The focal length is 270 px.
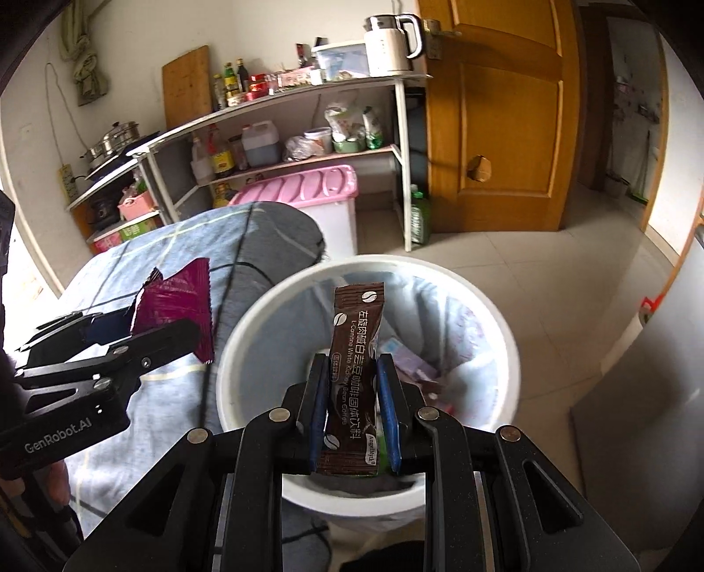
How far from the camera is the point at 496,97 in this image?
2.432 ft

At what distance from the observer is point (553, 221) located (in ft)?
3.58

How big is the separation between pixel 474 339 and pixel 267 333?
20.1 centimetres

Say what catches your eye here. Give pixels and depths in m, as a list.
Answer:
- wrapper (176, 304): 0.127 m
- brown coffee sachet (354, 352): 0.122 m

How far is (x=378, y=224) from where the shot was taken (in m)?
1.32

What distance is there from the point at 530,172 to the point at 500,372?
1228 millimetres

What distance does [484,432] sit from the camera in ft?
0.23

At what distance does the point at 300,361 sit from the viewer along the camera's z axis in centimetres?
28.8

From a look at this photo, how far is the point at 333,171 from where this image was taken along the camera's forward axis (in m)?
1.10

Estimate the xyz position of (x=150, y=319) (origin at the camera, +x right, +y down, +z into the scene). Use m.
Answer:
(-0.109, 0.013, 0.118)

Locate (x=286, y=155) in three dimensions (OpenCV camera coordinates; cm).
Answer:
(-29.9, -65.5, 111.8)

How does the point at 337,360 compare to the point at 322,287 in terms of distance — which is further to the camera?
the point at 322,287

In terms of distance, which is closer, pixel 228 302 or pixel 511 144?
pixel 228 302

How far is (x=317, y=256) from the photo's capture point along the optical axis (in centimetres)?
51.0

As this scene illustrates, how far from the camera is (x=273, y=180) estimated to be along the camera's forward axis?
45.20 inches

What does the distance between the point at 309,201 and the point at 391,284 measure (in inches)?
28.16

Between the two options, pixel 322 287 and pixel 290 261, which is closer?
pixel 322 287

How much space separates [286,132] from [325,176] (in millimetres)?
370
